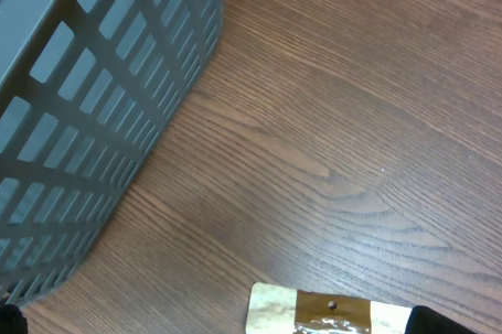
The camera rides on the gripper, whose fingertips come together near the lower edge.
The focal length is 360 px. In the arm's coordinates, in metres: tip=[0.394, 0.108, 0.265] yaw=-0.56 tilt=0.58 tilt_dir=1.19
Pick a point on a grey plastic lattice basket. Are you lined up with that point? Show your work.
Grey plastic lattice basket: at (22, 93)
Going straight down, the gripper lands at: (239, 262)
Error right in the picture ~ -0.080 m
Error up in the picture ~ 0.080 m
Picture right, in the arm's axes = (cos(yaw), sin(yaw)) = (cos(-0.56), sin(-0.56)) = (0.847, -0.531)
Picture up, in the arm's axes = (-sin(yaw), cos(yaw)) = (0.531, 0.847)
Move = error right * picture right + error up * picture up = -0.080 * (0.847, -0.531) + 0.080 * (0.531, 0.847) = (-0.025, 0.110) m
Goal = tip + move = (0.394, 0.108) + (-0.025, 0.110) = (0.369, 0.218) m
Distance to move = sqrt((-0.025)**2 + 0.110**2) = 0.113 m
Lined up (within 0.02 m)? 0.113 >= 0.02, so no
